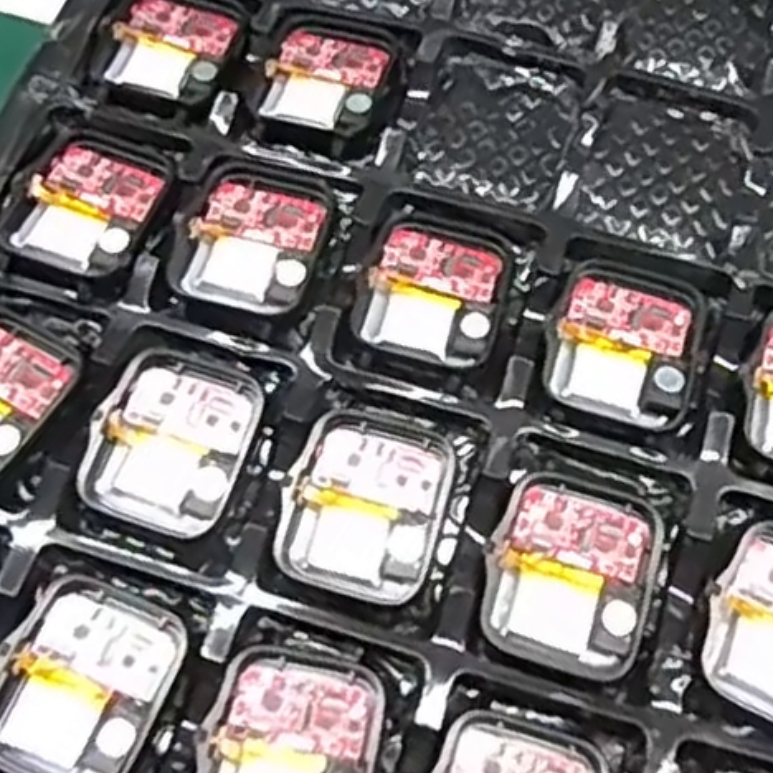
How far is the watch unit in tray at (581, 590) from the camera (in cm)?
24.4
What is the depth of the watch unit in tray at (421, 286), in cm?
27.4
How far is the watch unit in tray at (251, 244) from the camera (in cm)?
27.8
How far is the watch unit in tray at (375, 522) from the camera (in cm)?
25.1
